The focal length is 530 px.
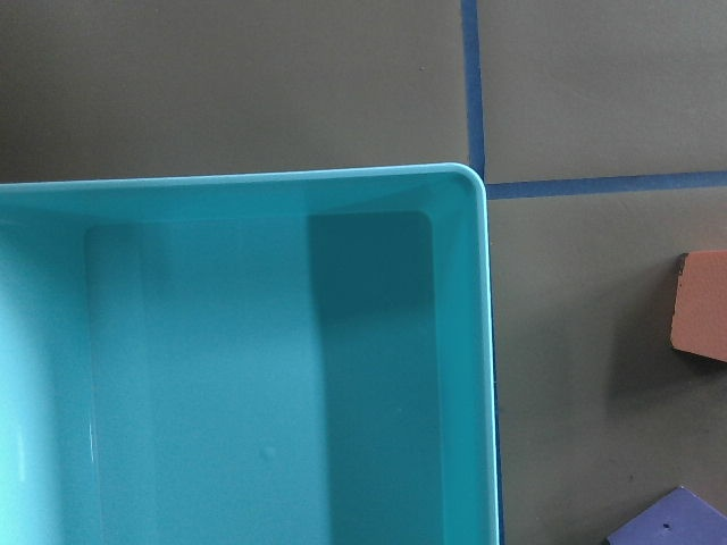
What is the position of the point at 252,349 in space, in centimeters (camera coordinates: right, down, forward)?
(-6.9, 4.6, 33.0)

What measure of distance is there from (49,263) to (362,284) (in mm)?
183

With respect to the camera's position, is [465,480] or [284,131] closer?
[465,480]

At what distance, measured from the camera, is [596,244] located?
13.08 inches

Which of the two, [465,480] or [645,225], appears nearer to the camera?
[465,480]

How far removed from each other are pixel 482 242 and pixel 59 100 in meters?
0.275

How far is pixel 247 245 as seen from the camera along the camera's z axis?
32.8cm

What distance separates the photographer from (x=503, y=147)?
33.0cm

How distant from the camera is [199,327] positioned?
32.9 cm

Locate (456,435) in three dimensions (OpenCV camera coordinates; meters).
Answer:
(0.053, 0.092, 0.305)

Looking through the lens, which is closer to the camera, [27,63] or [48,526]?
[48,526]

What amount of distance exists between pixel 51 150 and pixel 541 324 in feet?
1.064

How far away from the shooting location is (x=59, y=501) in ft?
1.018

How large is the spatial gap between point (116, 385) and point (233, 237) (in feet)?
0.386

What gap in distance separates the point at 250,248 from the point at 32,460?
0.169 metres

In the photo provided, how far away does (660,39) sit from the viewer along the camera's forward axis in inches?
12.94

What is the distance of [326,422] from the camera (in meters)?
0.332

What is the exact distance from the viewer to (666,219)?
332 millimetres

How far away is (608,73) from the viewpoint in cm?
32.9

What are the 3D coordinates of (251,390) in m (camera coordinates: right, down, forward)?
(-0.070, 0.072, 0.330)

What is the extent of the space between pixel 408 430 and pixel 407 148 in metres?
0.177
